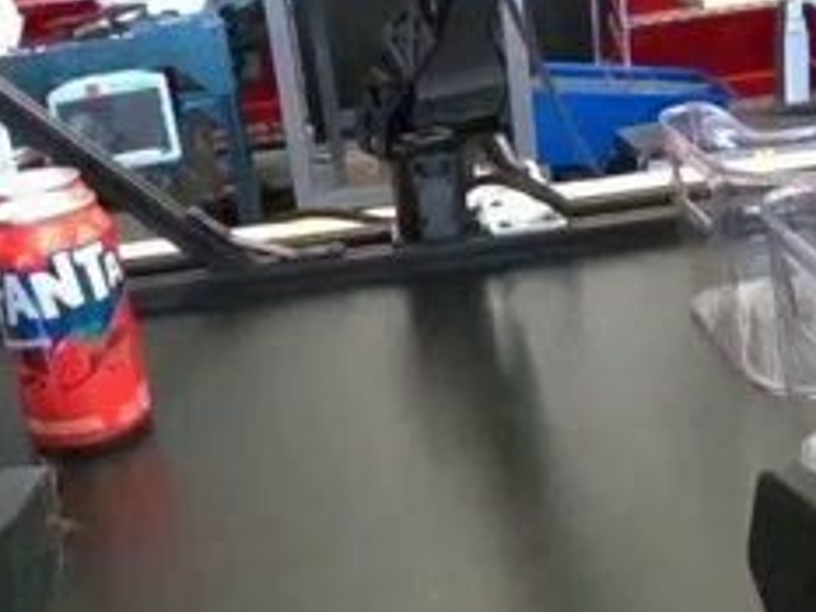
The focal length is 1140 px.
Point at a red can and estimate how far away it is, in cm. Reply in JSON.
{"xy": [54, 236], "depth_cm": 53.6}
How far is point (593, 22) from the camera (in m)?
3.535
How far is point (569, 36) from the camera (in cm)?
357.8
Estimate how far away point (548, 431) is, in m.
0.518
